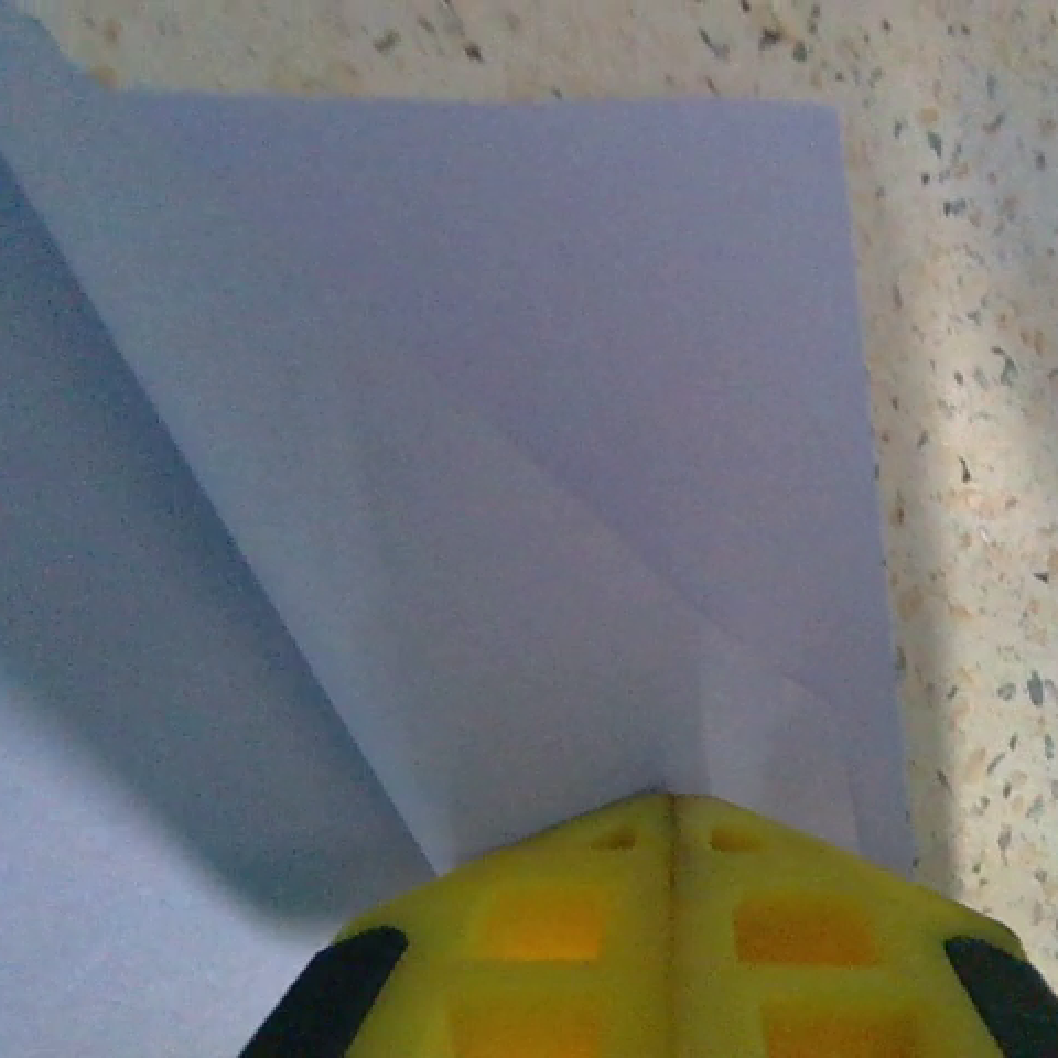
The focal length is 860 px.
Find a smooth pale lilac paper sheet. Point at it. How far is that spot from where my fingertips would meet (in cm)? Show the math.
Where the fingertips would meet: pixel (670, 843), depth ≈ 9.3 cm
Smooth pale lilac paper sheet: pixel (505, 375), depth ≈ 8.4 cm
Forward = object depth - fingertip depth = 8.4 - 9.3 = -0.9 cm
Right of the fingertips ≈ -1.6 cm
Down from the fingertips ≈ -4.9 cm
Total distance = sqrt(forward^2 + right^2 + down^2) = sqrt((-0.9)^2 + (-1.6)^2 + (-4.9)^2) = 5.2 cm
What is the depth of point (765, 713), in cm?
10.0
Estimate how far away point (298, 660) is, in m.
0.079
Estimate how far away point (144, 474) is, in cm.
7.3
